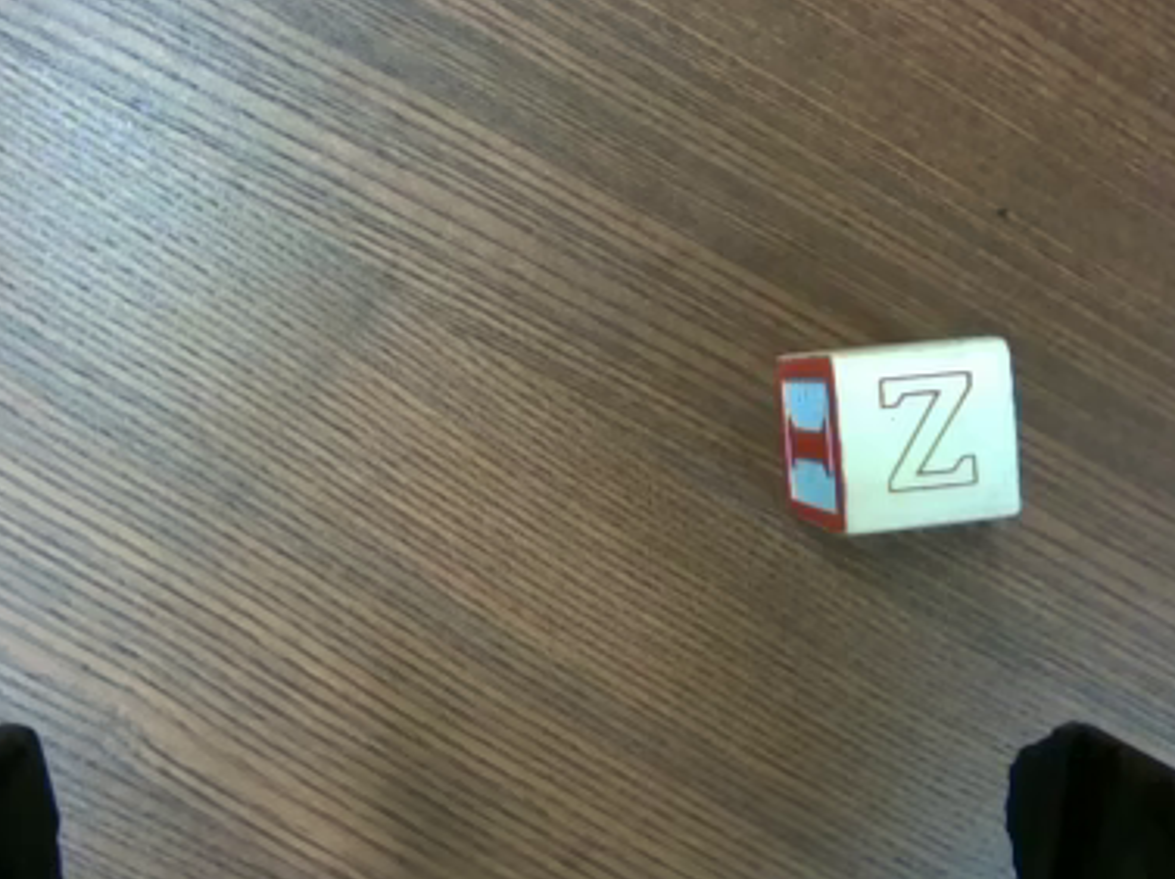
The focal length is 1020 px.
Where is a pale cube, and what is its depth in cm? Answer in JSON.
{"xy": [899, 409], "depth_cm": 16.3}
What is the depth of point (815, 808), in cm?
19.6
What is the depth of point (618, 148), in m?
0.189
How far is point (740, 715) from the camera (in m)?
0.194
